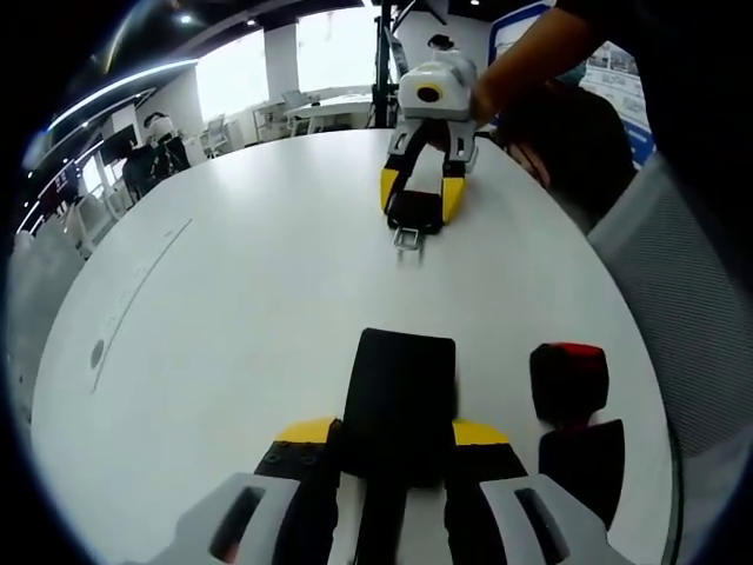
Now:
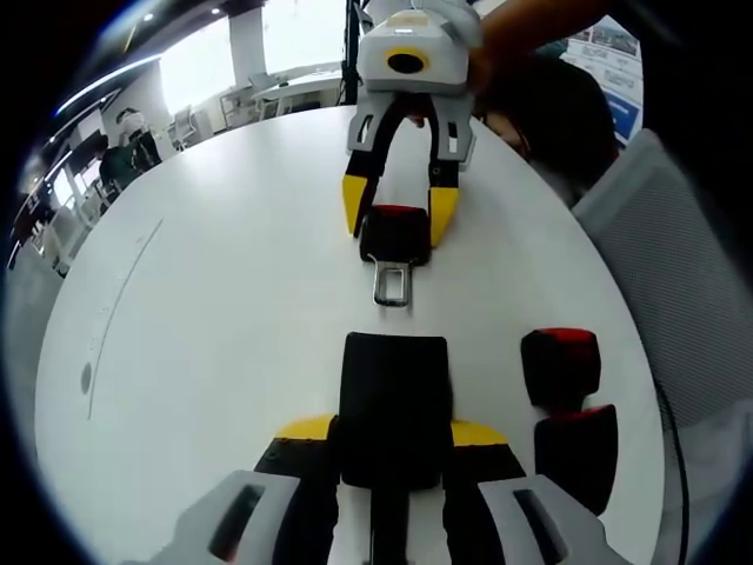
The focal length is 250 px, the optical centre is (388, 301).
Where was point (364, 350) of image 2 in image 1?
[377, 345]
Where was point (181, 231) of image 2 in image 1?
[210, 230]
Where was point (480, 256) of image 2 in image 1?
[496, 274]
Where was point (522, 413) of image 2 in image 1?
[528, 423]
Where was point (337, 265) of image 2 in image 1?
[358, 273]
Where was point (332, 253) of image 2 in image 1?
[355, 263]
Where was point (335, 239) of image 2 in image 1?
[359, 250]
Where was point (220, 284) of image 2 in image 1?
[245, 281]
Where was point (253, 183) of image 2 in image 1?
[284, 193]
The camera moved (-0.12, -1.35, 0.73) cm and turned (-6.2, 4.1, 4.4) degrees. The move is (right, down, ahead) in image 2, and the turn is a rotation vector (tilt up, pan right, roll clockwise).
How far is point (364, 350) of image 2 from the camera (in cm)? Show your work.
Match in image 1: (377, 345)
Lens distortion: small
Corrected for the turn = (377, 345) rotated by (6.2, -4.1, -4.4) degrees = (362, 319)
Parallax in y = 319 - 350 = -31 px
Pixels from centre = 319 - 301 = 18 px
Depth = (focal length · move down - pixels from centre · move ahead) / parallax = (250 · (-1.35) - 18 · 0.73) / (-31) = (-337.5 - 13.14) / (-31) = -350.64 / (-31) = 11.3 cm
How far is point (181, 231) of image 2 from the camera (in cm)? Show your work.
Match in image 1: (210, 230)
Lens distortion: too large to triangulate
Estimated depth ≈ 22.1 cm
